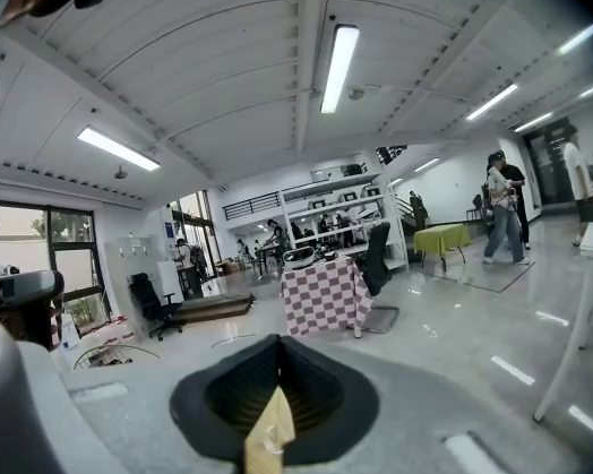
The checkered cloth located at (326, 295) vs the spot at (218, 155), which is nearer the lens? checkered cloth located at (326, 295)
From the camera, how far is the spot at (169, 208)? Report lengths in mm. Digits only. 4409
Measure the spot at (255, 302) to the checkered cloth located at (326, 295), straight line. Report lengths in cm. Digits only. 232.4
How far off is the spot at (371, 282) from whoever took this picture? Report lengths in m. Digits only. 1.409
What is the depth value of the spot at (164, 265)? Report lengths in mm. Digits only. 3201
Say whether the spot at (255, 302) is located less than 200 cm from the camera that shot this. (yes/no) no
